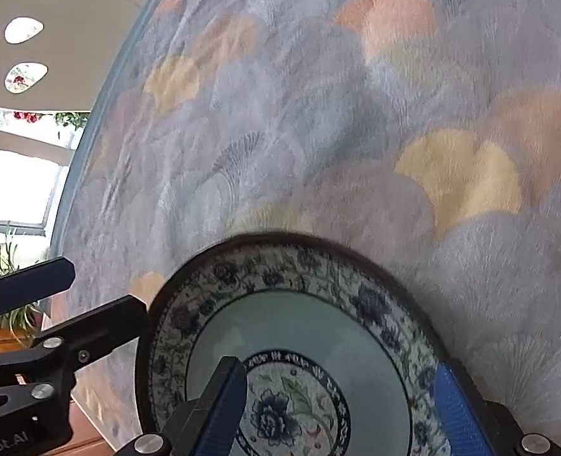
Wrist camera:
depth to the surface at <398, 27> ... 17.2 centimeters
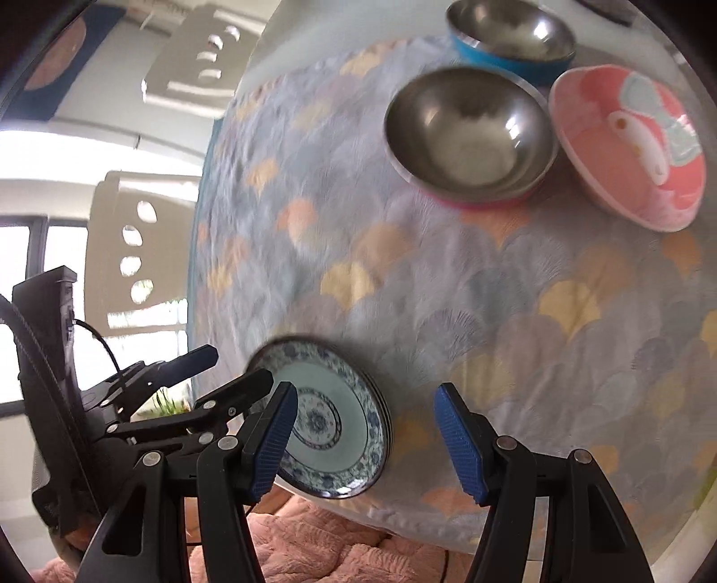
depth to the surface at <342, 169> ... 26.8 centimeters
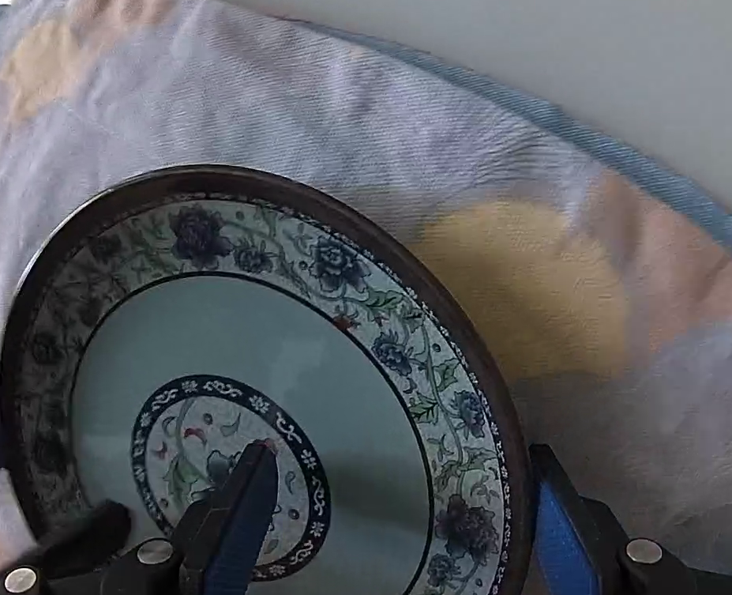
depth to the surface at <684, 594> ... 5.4 centimeters
